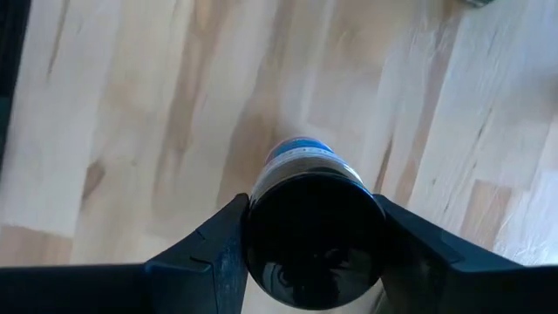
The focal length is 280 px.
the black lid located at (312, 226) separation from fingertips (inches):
1.0
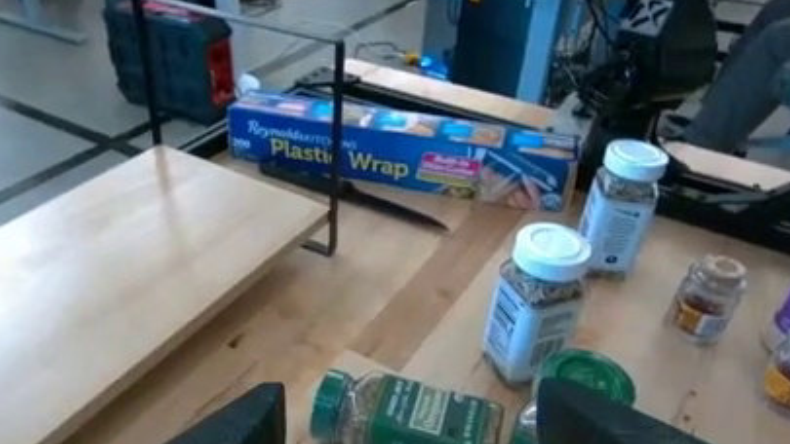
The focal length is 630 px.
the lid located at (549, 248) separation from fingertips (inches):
11.6
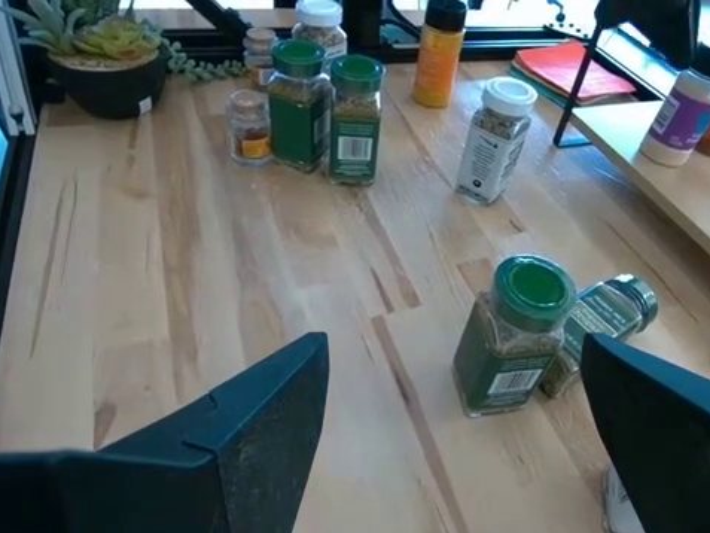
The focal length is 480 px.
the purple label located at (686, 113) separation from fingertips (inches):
17.2
